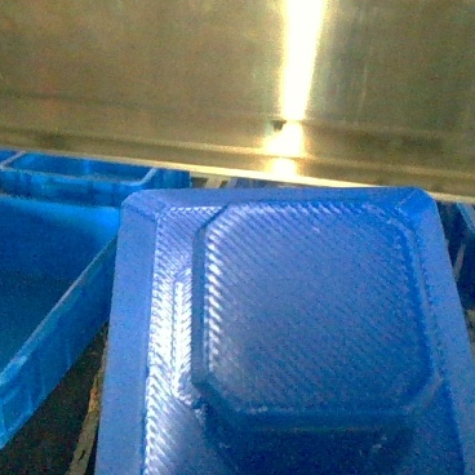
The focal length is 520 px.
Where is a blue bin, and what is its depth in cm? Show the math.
Position in the image: (291, 360)
Endpoints: (110, 345), (466, 345)
Size in pixels = 466 − 110 = 356 px
Real size ≈ 4.5 cm
Depth = focal length × real size ÷ size in pixels = 520 × 4.5 ÷ 356 = 6.6 cm
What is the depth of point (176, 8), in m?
0.24
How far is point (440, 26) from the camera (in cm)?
21.8
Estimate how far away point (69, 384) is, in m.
0.07
